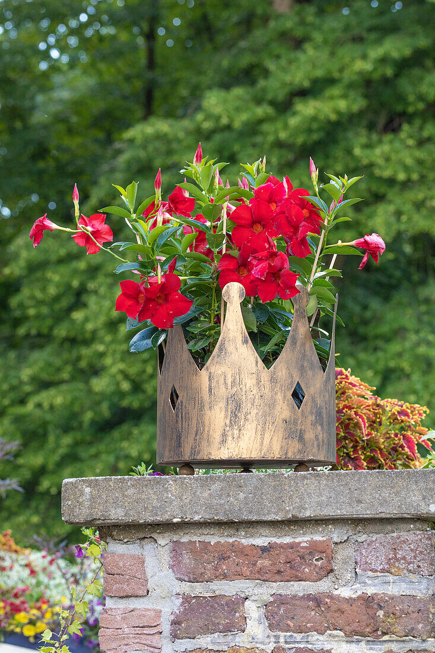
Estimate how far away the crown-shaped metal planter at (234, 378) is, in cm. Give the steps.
Endpoints: (236, 282), (236, 467)
True size ≈ 26.9 cm
Apparent size = 467 - 282 = 185 px
Focal length ≈ 2530 px
Depth = focal length · true size / apparent size = 2530 · 26.9 / 185 = 367.9 cm
